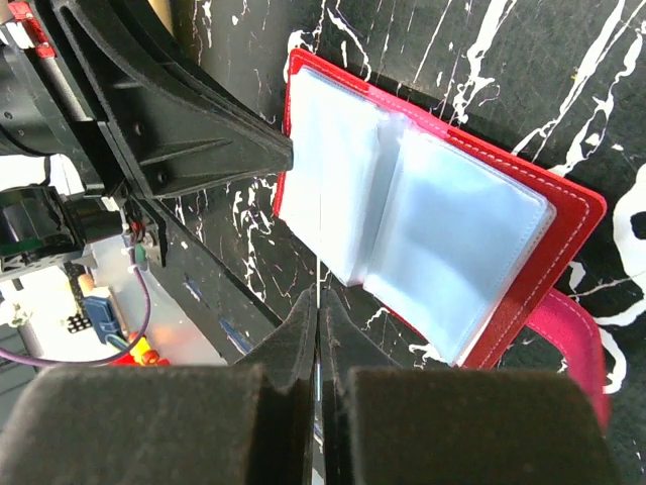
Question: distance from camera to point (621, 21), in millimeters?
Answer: Approx. 112 mm

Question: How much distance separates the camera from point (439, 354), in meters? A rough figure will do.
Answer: Approx. 0.19 m

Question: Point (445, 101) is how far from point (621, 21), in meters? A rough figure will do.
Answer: Approx. 0.06 m

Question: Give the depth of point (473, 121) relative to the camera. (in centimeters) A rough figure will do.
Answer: Approx. 15 cm

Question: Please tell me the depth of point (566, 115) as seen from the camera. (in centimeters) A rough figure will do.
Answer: Approx. 13 cm

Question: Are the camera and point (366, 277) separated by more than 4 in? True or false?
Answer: True

